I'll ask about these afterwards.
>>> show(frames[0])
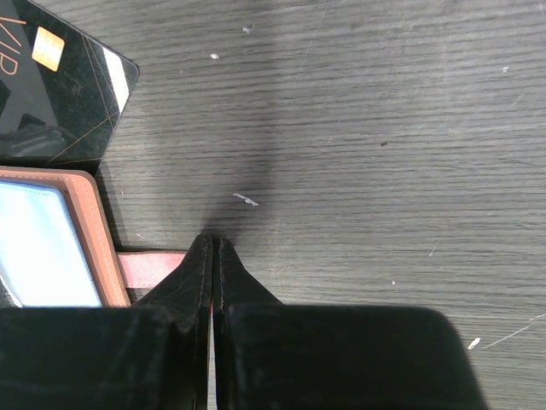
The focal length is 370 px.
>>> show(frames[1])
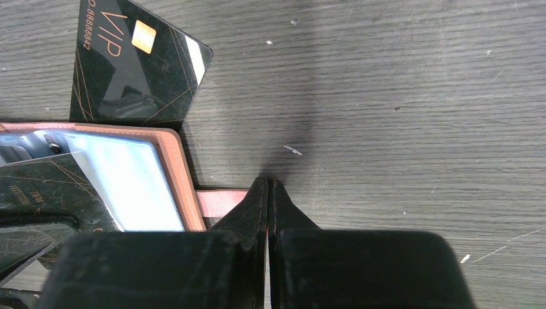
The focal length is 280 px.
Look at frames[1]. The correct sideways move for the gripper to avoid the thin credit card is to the right.
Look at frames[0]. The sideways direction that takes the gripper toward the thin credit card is left.
